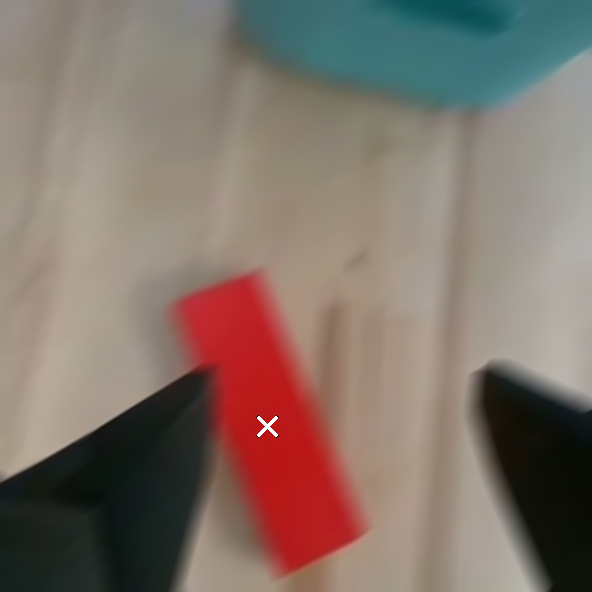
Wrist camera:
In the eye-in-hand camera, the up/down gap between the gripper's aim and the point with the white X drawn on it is 0.04 m down.
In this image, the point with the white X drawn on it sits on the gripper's left.
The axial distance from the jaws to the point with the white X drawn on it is 0.05 m.
